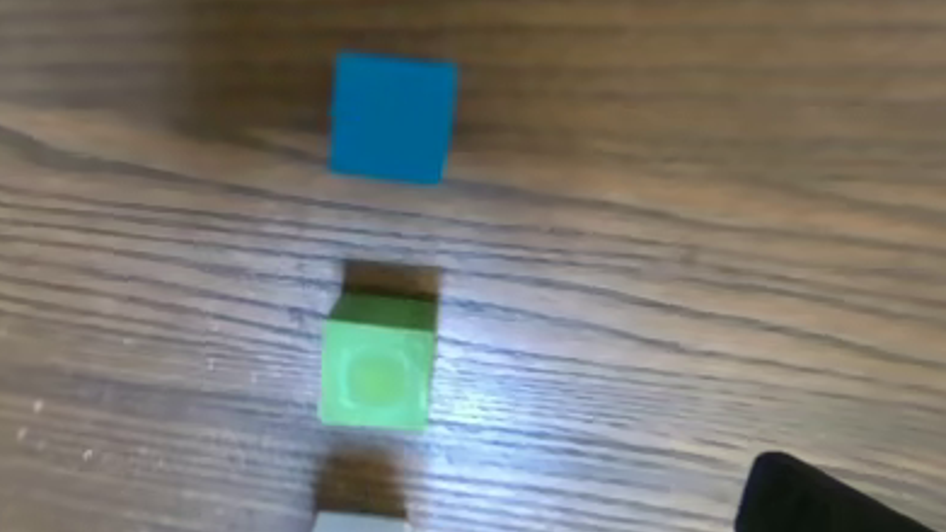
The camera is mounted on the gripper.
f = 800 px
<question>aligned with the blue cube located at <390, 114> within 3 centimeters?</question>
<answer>yes</answer>
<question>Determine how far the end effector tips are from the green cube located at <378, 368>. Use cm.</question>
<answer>8.7 centimeters</answer>
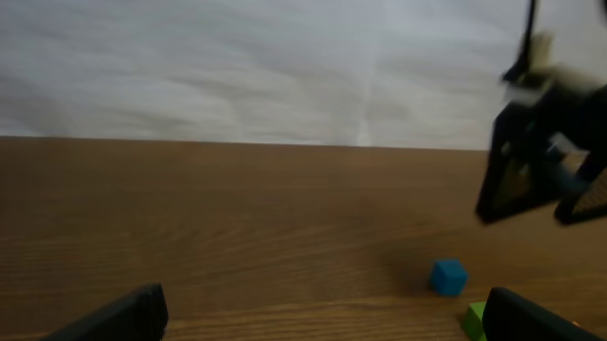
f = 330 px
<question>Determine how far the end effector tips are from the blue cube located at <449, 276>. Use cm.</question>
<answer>28.5 centimeters</answer>
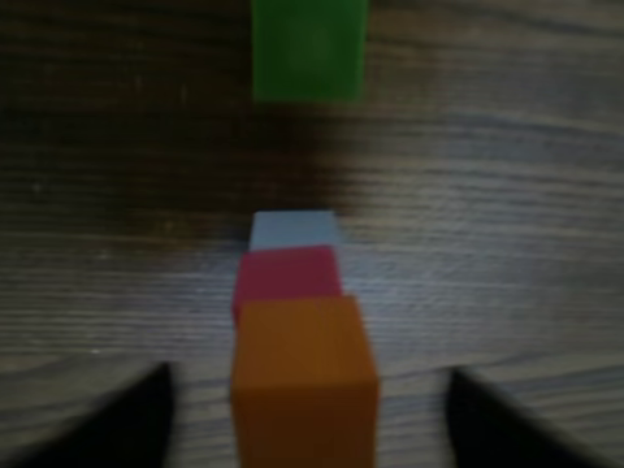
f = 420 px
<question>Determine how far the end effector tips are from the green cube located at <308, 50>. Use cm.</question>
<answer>7.8 centimeters</answer>
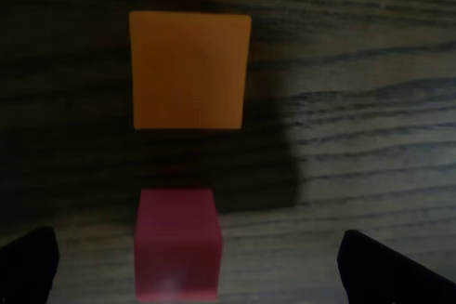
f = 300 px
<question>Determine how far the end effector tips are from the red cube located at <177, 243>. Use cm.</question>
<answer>1.4 centimeters</answer>
